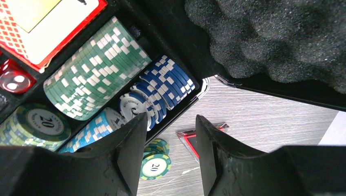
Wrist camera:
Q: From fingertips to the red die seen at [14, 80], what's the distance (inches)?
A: 4.4 inches.
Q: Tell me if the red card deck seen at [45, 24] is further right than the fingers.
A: No.
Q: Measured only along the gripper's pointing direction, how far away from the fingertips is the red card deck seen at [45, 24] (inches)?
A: 0.8 inches.
